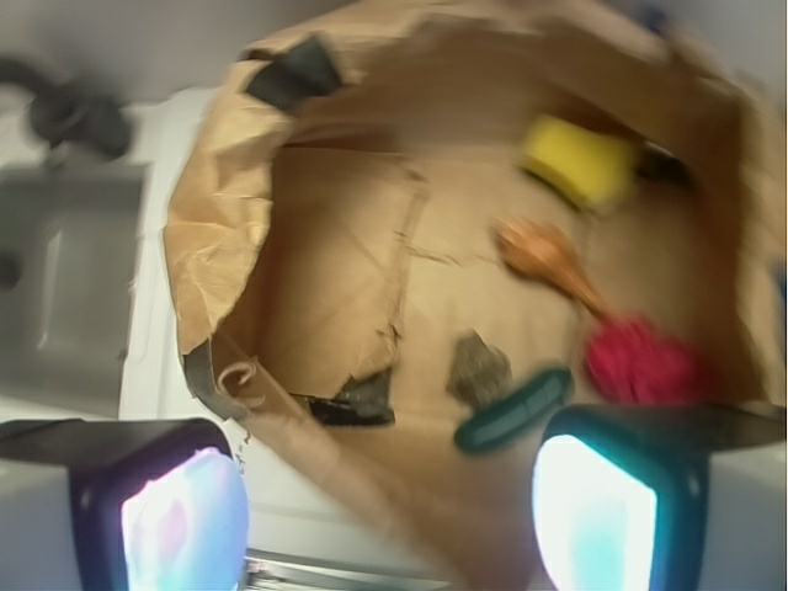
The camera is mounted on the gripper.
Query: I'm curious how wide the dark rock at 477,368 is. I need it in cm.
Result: Something like 3.9cm.
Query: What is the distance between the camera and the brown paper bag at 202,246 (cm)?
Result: That's 14.8cm.
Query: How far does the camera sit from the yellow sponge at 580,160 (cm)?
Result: It's 22.2cm away.
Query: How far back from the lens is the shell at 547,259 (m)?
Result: About 0.219m.
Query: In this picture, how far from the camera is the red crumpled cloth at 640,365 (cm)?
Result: It's roughly 19.5cm from the lens.
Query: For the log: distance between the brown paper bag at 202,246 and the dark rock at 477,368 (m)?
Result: They're about 0.145m apart.
